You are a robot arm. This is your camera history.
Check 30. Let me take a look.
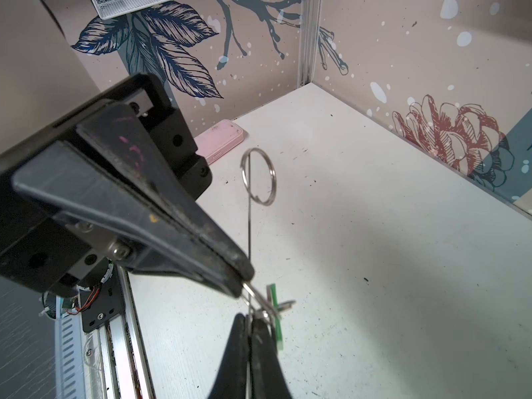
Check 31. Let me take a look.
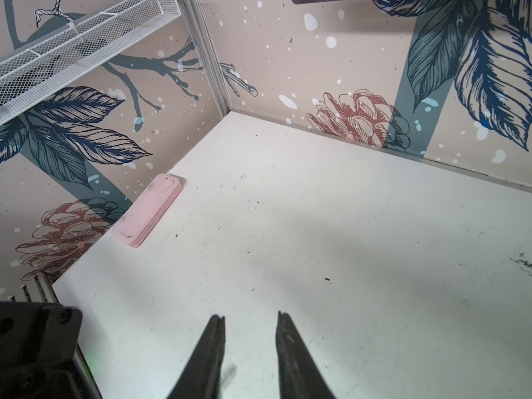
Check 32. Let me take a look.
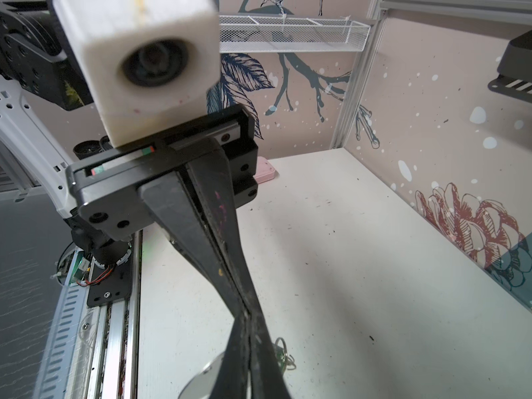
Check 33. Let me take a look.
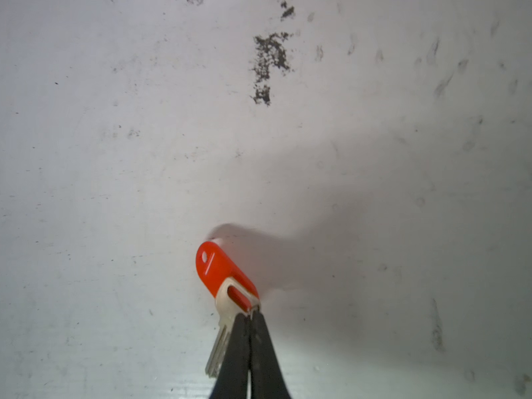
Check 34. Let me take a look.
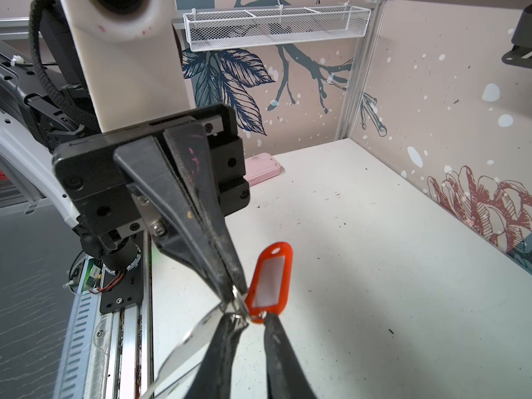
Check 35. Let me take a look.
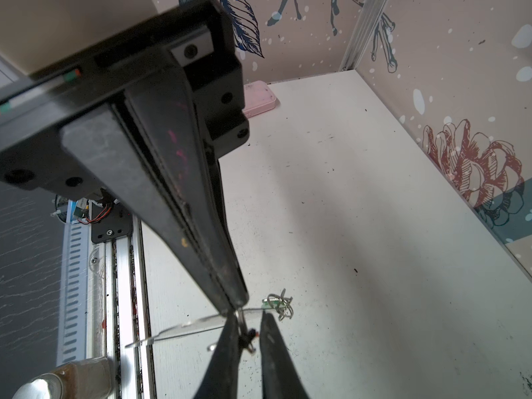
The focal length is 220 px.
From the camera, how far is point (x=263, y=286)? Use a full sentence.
The scene depth at point (x=263, y=286) is 41.2 centimeters.
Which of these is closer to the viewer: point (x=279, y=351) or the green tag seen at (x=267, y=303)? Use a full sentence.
Measured from the camera, the closer of point (x=279, y=351) and the green tag seen at (x=267, y=303) is point (x=279, y=351).
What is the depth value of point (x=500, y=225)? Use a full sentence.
The distance from the camera to point (x=500, y=225) is 54.1 centimeters.
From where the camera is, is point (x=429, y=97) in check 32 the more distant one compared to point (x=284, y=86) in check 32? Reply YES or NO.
NO
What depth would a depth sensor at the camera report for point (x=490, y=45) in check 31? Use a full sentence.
The distance from the camera to point (x=490, y=45) in check 31 is 37.6 centimeters.
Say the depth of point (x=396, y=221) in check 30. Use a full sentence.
Point (x=396, y=221) in check 30 appears at a camera distance of 47.2 centimeters.
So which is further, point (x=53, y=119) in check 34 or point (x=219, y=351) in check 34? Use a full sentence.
From the camera's viewpoint, the farther of point (x=53, y=119) in check 34 and point (x=219, y=351) in check 34 is point (x=53, y=119) in check 34.
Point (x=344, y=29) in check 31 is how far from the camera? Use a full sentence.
Point (x=344, y=29) in check 31 sits 47.1 centimeters from the camera.
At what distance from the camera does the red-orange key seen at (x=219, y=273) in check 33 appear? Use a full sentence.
The red-orange key seen at (x=219, y=273) in check 33 appears at a camera distance of 11.7 centimeters.
